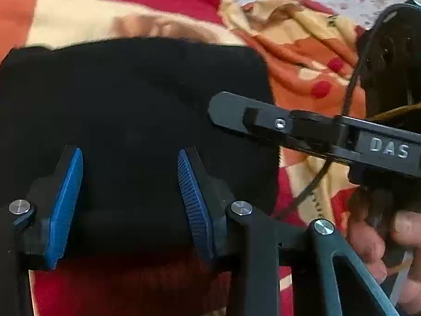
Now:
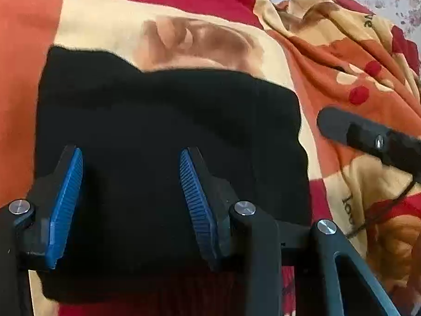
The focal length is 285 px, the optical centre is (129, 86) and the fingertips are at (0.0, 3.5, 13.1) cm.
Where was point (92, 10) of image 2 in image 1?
[65, 6]
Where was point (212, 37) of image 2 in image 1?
[177, 33]
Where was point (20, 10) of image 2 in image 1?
out of view
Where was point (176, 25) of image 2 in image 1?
[143, 21]
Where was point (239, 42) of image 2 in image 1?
[202, 39]
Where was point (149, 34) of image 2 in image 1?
[117, 29]
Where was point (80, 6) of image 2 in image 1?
[54, 3]
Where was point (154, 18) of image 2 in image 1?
[122, 15]
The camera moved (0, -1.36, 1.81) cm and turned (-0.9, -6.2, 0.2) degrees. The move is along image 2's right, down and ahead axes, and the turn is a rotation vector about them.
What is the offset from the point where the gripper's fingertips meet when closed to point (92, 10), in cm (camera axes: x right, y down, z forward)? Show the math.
Match in image 1: (65, 6)
Lens distortion: small
Corrected for the turn = (65, 6) rotated by (0.9, 6.2, -0.2) degrees = (96, 3)
Disparity in y = 3 - 10 = -7 px, too small to triangulate
Depth ≈ 28.2 cm
Right of the camera ≈ -3.8 cm
Down from the camera ≈ -7.8 cm
From the fingertips = (right, down, depth) - fingertips = (-3.8, -7.8, 28.2) - (0.0, 3.5, 13.1) = (-3.8, -11.3, 15.1) cm
If I closed now, would that point be between the fingertips? no
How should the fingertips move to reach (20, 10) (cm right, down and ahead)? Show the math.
Match in image 1: out of view, so can't triangulate
Depth ≈ 24.7 cm
Right of the camera ≈ -10.3 cm
Down from the camera ≈ -7.2 cm
From the fingertips = (right, down, depth) - fingertips = (-10.3, -7.2, 24.7) - (0.0, 3.5, 13.1) = (-10.3, -10.7, 11.6) cm
If I closed now, would that point be between the fingertips? no
